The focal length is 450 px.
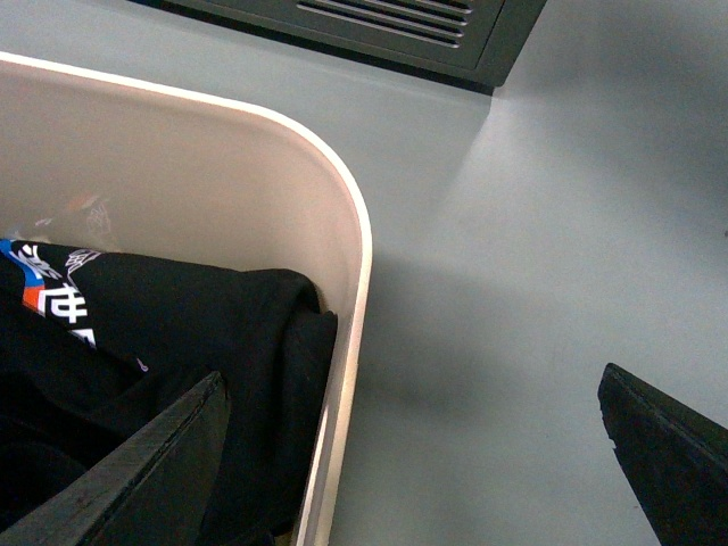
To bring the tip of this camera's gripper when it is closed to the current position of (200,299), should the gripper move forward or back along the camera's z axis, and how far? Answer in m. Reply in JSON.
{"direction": "forward", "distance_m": 0.153}

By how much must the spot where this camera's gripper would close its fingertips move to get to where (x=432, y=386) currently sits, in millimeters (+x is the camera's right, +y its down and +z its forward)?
(43, 58, 238)

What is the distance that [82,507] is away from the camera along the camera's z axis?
2.51 inches

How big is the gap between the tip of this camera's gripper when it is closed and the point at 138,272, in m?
0.209

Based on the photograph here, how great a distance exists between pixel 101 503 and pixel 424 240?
0.337 metres

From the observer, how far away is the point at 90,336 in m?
0.274

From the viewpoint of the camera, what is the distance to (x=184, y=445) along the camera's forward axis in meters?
0.080

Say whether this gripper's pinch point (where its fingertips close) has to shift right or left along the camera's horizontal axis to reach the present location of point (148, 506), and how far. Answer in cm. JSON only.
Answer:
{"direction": "left", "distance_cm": 4.2}

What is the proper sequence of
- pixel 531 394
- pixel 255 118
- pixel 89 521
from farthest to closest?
1. pixel 531 394
2. pixel 255 118
3. pixel 89 521

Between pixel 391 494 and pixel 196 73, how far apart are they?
1.286ft

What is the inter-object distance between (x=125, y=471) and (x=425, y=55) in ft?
1.379

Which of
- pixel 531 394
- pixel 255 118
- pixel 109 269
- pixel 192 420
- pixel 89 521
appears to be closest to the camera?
pixel 89 521

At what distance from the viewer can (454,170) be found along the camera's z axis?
41.1 centimetres

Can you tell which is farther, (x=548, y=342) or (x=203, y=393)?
(x=548, y=342)

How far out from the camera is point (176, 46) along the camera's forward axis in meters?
0.422

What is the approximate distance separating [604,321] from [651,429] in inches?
12.94

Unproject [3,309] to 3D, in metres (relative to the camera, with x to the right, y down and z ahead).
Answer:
(-0.215, 0.019, 0.268)

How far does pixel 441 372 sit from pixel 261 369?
6.53 inches

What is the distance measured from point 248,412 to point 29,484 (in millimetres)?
134

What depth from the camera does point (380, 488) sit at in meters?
0.305

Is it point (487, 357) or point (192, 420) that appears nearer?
point (192, 420)

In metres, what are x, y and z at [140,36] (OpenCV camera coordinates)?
(-0.210, -0.227, 0.421)

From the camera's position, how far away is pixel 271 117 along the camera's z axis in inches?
5.91

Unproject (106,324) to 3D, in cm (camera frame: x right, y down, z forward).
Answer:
(-15.3, 2.7, 26.8)

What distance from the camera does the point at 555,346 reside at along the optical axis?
363mm

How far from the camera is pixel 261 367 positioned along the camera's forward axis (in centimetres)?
22.2
